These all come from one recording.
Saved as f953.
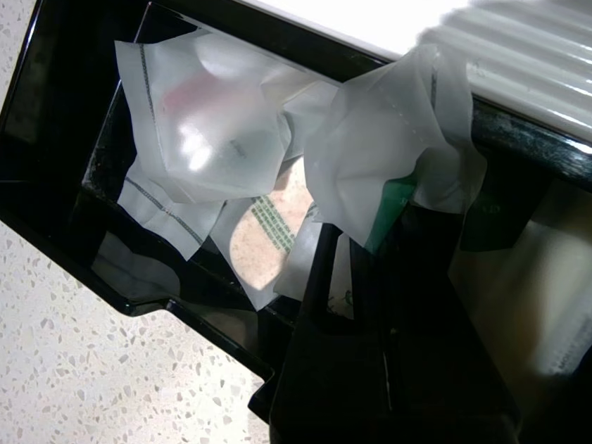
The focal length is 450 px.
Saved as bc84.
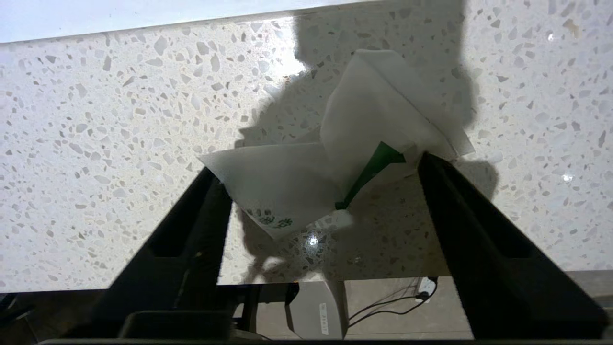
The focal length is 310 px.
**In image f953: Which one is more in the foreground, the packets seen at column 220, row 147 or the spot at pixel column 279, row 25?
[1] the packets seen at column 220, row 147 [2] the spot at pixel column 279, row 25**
[2] the spot at pixel column 279, row 25

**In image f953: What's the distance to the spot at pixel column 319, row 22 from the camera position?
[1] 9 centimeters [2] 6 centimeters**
[1] 9 centimeters

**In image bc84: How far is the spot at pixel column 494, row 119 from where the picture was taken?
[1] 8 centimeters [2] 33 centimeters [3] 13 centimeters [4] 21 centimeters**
[3] 13 centimeters

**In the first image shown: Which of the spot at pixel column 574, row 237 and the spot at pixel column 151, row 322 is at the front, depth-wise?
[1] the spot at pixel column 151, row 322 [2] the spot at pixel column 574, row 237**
[2] the spot at pixel column 574, row 237

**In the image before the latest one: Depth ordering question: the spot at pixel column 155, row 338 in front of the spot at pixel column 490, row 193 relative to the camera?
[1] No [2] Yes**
[1] No

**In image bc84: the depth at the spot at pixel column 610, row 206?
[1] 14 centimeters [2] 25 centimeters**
[1] 14 centimeters

